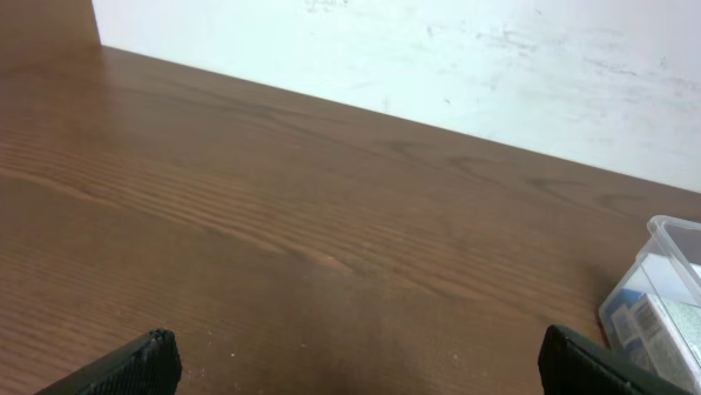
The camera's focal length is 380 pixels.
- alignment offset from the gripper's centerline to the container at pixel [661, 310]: right by 224 mm and down by 110 mm
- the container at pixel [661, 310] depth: 271 mm
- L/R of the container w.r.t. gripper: right
